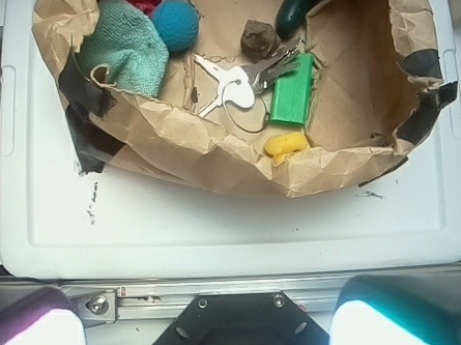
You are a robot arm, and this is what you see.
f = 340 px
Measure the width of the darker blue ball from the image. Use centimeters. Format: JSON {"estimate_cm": 3.6}
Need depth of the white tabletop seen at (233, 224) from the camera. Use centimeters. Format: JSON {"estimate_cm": 28.8}
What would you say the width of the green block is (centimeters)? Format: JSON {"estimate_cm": 3.2}
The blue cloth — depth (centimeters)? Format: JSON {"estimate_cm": 27.4}
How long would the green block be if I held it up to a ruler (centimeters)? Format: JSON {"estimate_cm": 6.1}
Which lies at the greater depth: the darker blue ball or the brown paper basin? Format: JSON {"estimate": "darker blue ball"}
